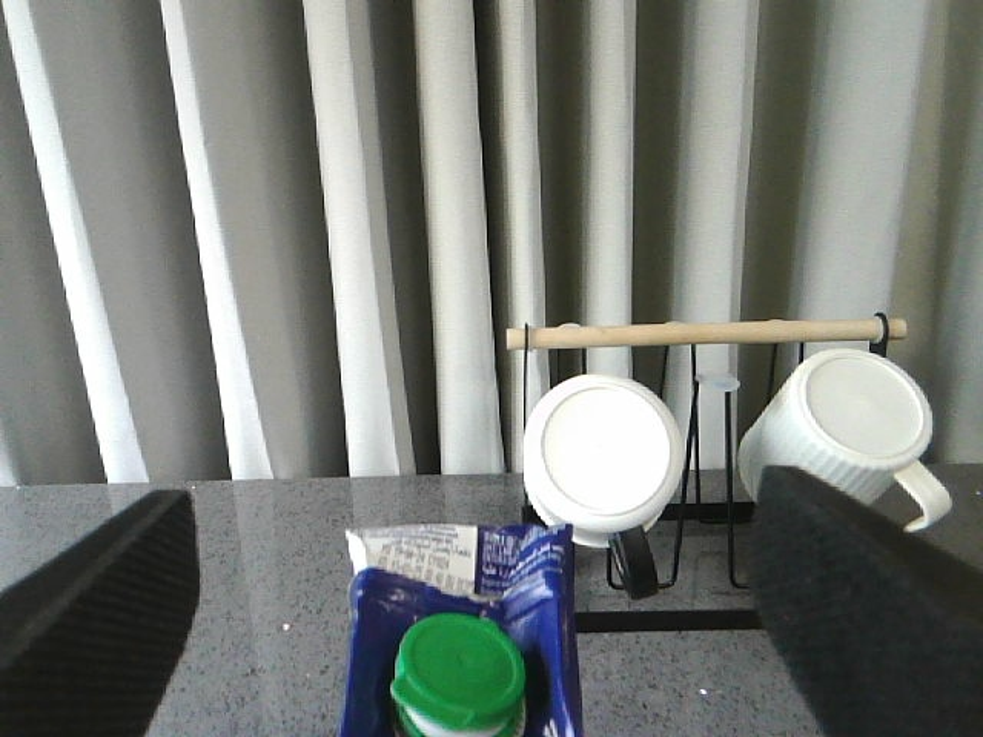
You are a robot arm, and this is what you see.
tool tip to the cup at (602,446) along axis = 260 millimeters
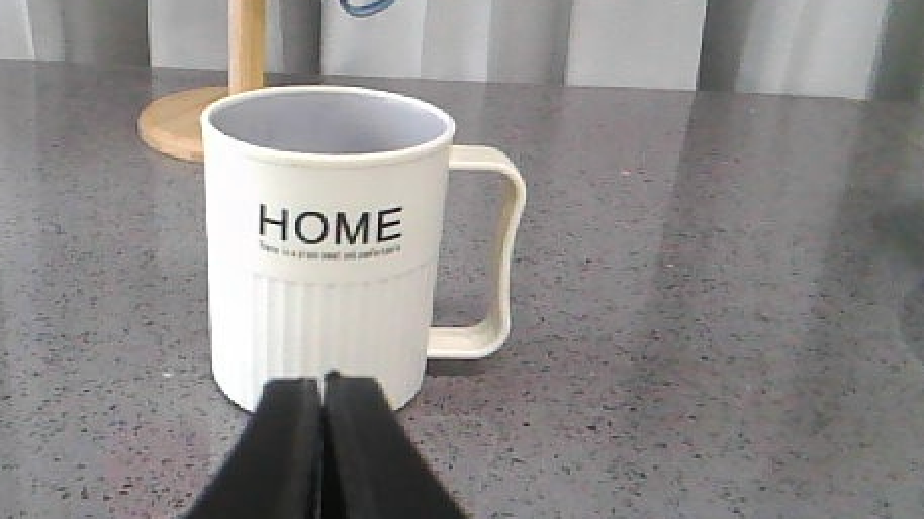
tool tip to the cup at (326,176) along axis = 173 millimeters
